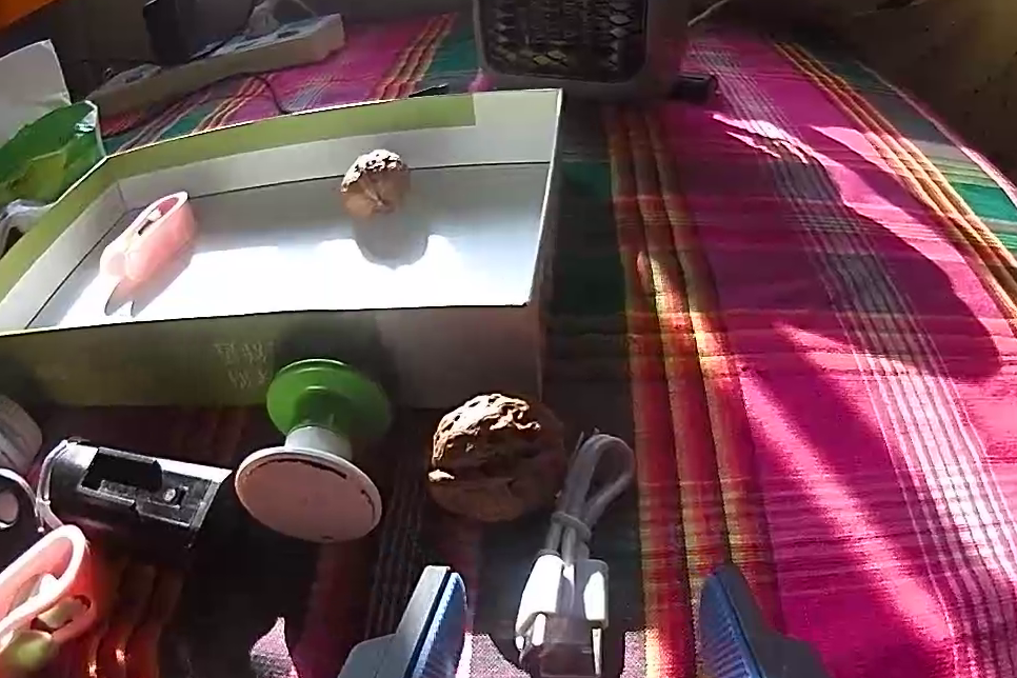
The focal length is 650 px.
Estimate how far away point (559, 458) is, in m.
0.144
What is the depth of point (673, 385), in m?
0.177
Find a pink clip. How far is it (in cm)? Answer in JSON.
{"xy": [162, 230], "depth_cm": 22.7}
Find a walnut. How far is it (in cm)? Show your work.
Pixel: (496, 453)
Opposite edges: (432, 447), (565, 470)
Size in pixels = √((565 - 432)² + (470 - 447)²) = 135 px
True size ≈ 2.9 cm
Depth = focal length × true size / size in pixels = 650 × 2.9 / 135 = 14.0 cm
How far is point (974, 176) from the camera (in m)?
0.277
